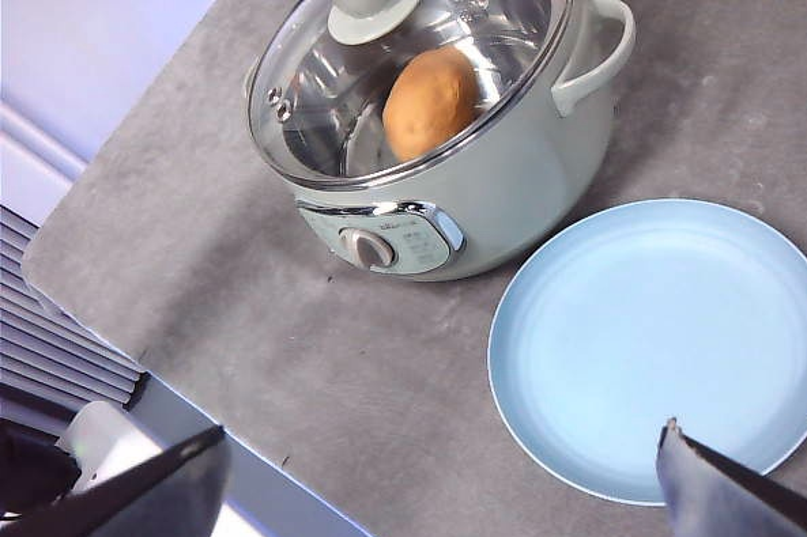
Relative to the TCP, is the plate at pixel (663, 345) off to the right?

yes

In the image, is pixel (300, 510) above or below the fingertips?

below

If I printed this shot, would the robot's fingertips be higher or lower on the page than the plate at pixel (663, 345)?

lower

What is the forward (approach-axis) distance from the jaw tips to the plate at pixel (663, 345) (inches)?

9.3 in

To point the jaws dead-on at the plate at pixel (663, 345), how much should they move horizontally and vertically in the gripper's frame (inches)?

right by 5.4 in, down by 3.1 in

